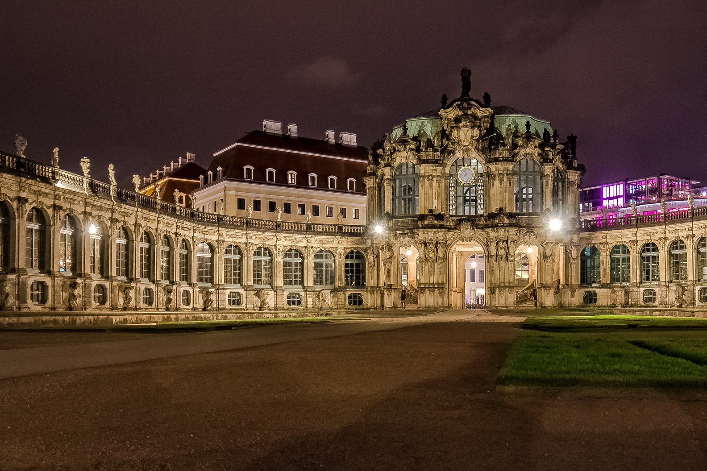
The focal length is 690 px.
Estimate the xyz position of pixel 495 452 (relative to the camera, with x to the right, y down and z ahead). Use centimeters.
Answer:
(176, 270, 860)

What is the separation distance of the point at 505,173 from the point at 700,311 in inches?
1137

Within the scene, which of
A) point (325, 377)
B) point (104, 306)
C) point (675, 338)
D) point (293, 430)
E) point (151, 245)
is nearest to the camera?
point (293, 430)

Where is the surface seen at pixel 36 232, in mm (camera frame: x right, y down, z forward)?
(-19192, -203, 41944)

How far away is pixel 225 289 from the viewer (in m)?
68.6

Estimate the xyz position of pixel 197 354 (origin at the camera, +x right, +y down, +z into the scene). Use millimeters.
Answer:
(-4205, 3216, 18727)

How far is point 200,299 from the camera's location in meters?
65.5

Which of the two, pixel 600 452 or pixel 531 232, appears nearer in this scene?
pixel 600 452

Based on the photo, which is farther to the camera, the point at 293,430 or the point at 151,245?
the point at 151,245

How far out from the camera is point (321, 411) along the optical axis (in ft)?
35.8

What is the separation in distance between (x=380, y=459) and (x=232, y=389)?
510 centimetres

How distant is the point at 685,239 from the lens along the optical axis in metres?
63.6

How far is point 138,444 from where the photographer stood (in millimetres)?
8990

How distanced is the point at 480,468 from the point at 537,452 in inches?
38.2

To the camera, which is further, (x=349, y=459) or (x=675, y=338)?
(x=675, y=338)

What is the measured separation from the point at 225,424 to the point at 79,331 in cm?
1994

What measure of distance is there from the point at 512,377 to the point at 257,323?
75.8ft

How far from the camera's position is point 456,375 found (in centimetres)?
1454

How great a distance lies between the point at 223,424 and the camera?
10.0m

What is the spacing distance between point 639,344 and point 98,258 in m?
38.5

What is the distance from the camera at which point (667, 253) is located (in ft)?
214

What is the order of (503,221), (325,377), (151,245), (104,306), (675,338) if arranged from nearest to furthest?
(325,377), (675,338), (104,306), (151,245), (503,221)

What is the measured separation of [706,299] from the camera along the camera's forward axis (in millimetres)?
61470
